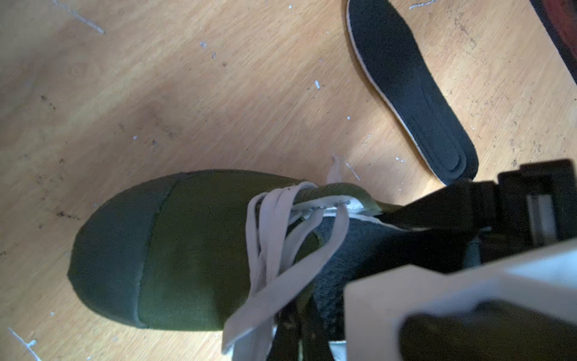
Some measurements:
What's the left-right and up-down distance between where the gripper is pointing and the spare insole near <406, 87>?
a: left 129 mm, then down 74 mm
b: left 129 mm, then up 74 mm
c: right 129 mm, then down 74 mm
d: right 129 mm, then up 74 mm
d
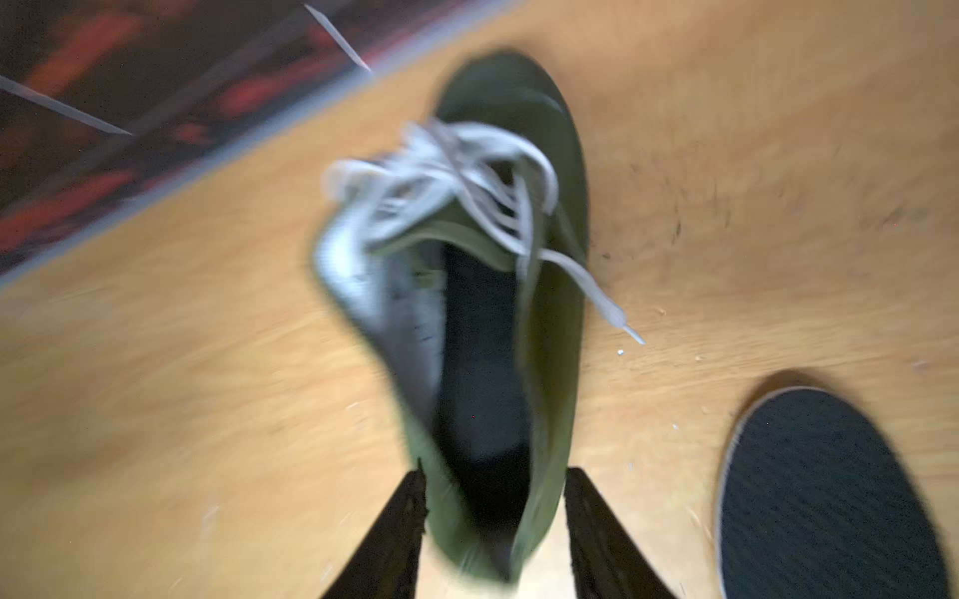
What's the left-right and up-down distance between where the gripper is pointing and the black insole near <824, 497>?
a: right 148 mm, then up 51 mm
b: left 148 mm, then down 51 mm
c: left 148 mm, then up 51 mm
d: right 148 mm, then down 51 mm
d
